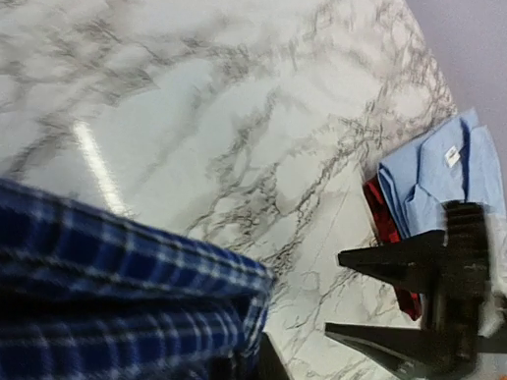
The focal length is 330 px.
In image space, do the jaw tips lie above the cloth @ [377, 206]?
no

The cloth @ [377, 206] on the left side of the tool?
no

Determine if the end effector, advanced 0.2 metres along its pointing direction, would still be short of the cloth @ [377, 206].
yes

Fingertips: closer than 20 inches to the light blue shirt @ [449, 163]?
yes

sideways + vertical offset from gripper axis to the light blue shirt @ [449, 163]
0.281 metres to the right / 0.055 metres down

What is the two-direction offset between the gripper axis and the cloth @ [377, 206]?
0.172 metres to the right / 0.105 metres down

